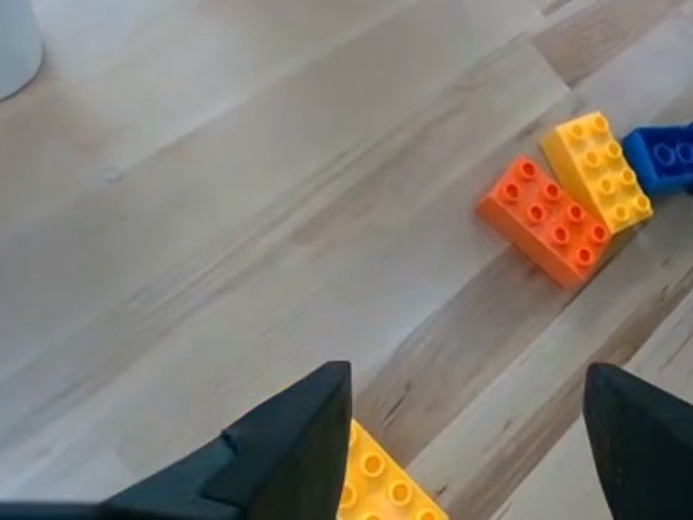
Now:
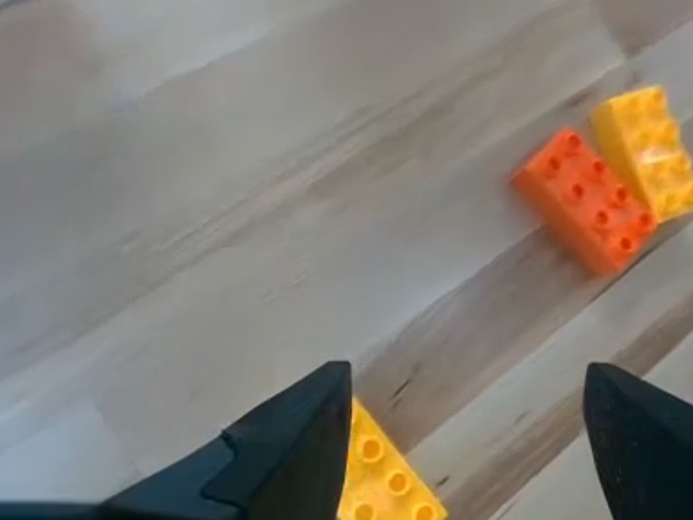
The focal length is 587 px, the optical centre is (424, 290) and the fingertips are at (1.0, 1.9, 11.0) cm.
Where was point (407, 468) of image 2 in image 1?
[407, 478]
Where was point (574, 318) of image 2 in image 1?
[549, 327]
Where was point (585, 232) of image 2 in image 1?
[548, 248]
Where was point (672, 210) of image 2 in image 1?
[623, 221]
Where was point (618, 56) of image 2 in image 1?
[561, 89]
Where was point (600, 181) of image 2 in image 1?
[555, 201]
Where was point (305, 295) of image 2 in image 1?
[300, 330]
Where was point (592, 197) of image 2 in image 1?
[550, 216]
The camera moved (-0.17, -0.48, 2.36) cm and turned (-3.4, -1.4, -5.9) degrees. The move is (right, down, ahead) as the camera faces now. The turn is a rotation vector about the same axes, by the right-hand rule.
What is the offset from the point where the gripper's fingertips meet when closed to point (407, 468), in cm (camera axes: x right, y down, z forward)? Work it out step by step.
Same point in image 1: (407, 478)
Lens distortion: small
Corrected for the turn = (407, 478) rotated by (3.4, 1.4, 5.9) degrees = (404, 438)
Shift in y = 438 − 468 = -30 px
Pixels from centre = 438 − 290 = 148 px
Depth = (focal length × move down − pixels from centre × move ahead) ÷ shift = (587 × (-0.48) − 148 × 2.36) ÷ (-30) = (-281.76 − 349.28) ÷ (-30) = -631.04 ÷ (-30) = 21.0 cm
Right of the camera = (x − centre x) × depth ÷ focal length = (407 − 424) × 21.0 ÷ 587 = -0.6 cm
Down from the camera = (y − centre y) × depth ÷ focal length = (468 − 290) × 21.0 ÷ 587 = 6.4 cm
Offset = (right, down, depth) − fingertips = (-0.6, 6.4, 21.0) − (1.0, 1.9, 11.0) = (-1.6, 4.5, 10.0) cm
If I closed now, would that point be between the fingertips? no
